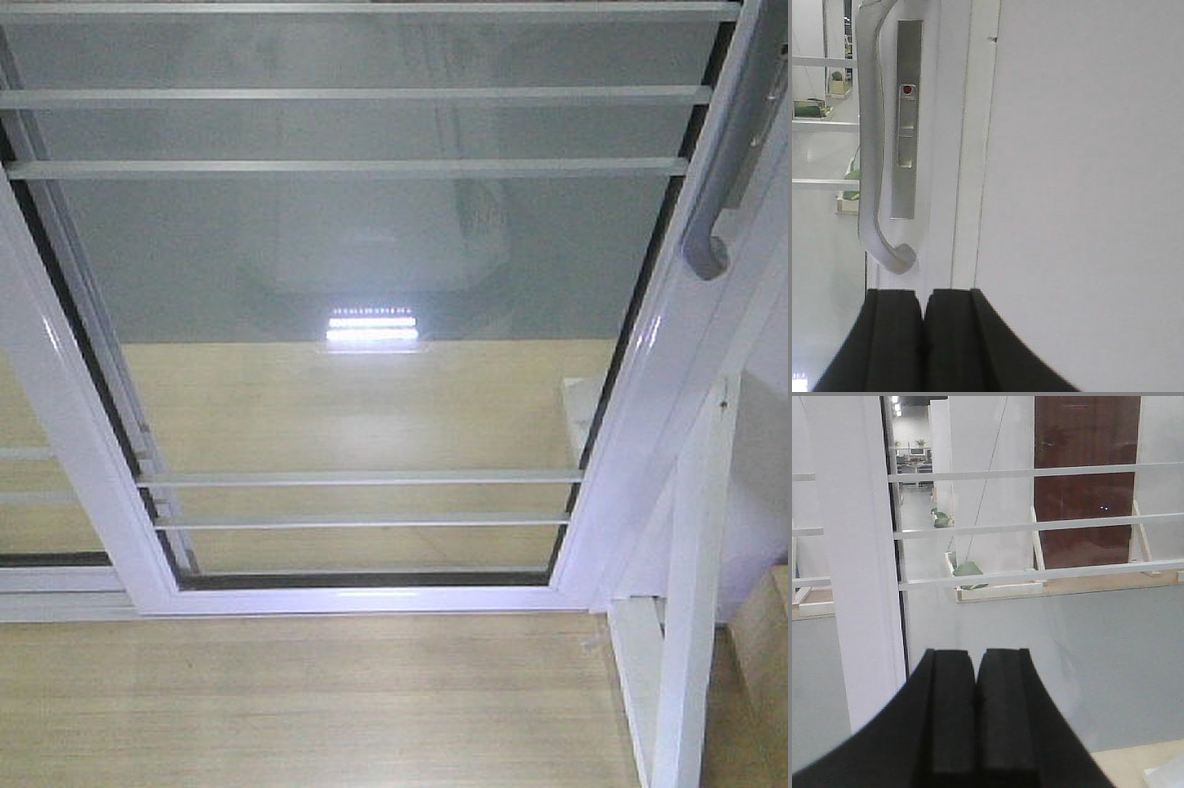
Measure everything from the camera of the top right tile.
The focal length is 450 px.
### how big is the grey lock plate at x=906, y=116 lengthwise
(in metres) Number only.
0.217

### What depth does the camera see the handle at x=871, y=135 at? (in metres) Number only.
0.439

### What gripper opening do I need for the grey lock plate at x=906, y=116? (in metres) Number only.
0.025

